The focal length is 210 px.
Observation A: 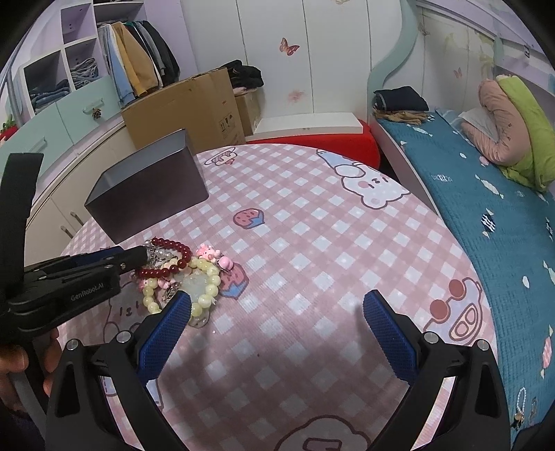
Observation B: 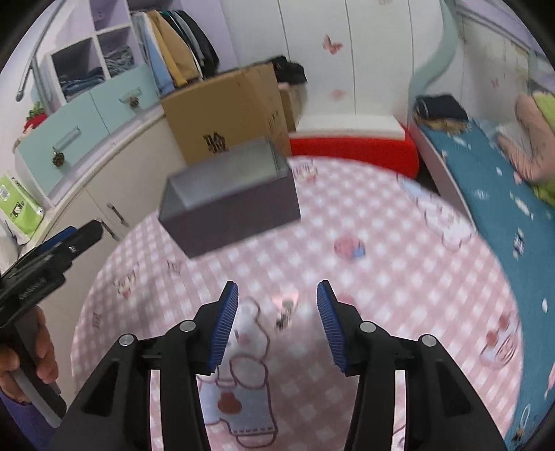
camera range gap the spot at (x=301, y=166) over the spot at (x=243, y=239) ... 7.8 cm
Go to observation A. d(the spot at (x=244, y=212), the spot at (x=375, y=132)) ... 128.0 cm
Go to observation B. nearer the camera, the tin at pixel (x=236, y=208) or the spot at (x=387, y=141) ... the tin at pixel (x=236, y=208)
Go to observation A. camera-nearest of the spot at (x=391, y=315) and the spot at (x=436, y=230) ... the spot at (x=391, y=315)
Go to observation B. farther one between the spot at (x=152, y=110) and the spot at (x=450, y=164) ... the spot at (x=152, y=110)
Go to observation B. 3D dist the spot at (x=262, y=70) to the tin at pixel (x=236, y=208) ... 80.8 cm
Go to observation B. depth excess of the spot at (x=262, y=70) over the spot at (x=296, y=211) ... 46.2 cm
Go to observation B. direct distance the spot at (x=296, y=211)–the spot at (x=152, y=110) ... 104.0 cm
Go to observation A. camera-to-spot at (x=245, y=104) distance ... 101.4 cm
